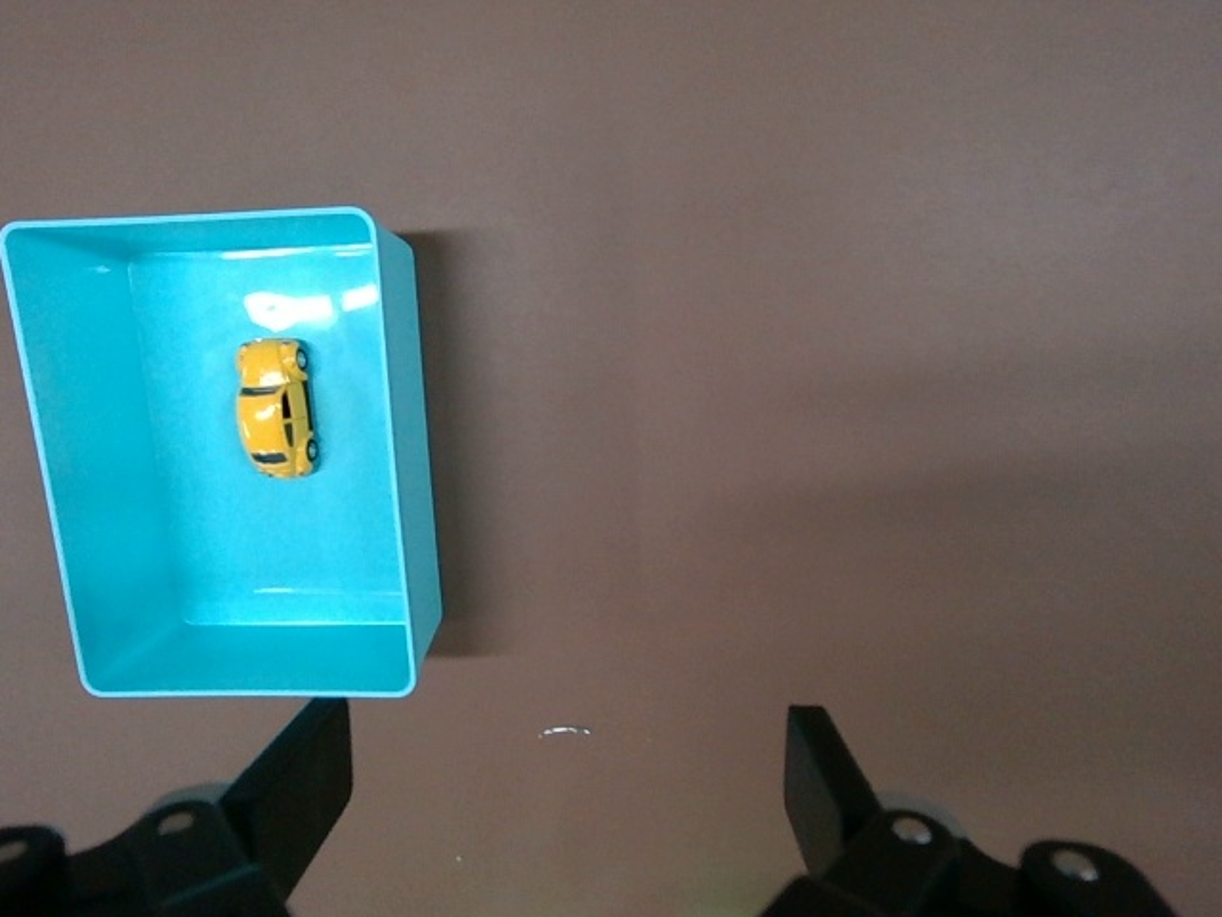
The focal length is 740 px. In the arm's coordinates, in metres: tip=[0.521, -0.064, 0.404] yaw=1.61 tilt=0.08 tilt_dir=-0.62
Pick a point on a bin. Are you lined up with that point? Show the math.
Bin: at (413, 459)
Spot straight below the gripper: (631, 465)
Offset right in the image ≈ -0.155 m
Offset up in the image ≈ 0.013 m
Image right, in the arm's axes = (cos(yaw), sin(yaw)) = (cos(1.61), sin(1.61)) = (-0.039, 0.999)
Image up, in the arm's axes = (-sin(yaw), cos(yaw)) = (-0.999, -0.039)
Move = offset right × image right + offset up × image up = -0.155 × (-0.039, 0.999) + 0.013 × (-0.999, -0.039) = (-0.007, -0.155) m
Goal = tip + move = (0.521, -0.064) + (-0.007, -0.155) = (0.514, -0.219) m
Length of the move = √((-0.007)² + (-0.155)²) = 0.155 m
Lined up (within 0.02 m)? 0.155 ≥ 0.02, so no
